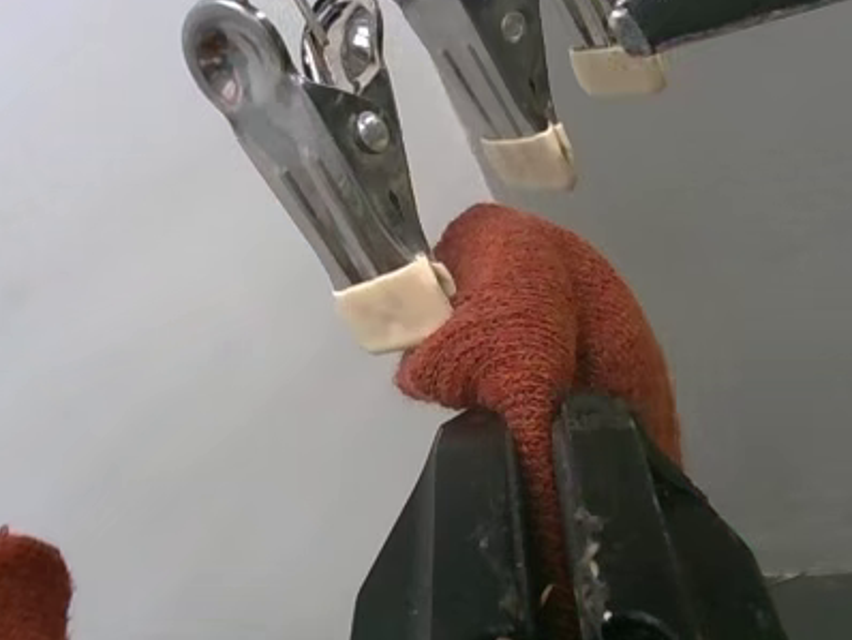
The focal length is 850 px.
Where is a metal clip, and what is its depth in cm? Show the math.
Location: (322, 133)
Endpoints: (241, 142), (382, 53)
Span in the image = √((382 − 241)² + (142 − 53)²) = 167 px
Physical span ≈ 2.2 cm
Distance = focal length × physical span / span in the image = 850 × 2.2 / 167 = 11.2 cm
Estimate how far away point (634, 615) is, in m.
0.065
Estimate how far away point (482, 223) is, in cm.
11.5
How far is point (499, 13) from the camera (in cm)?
13.9
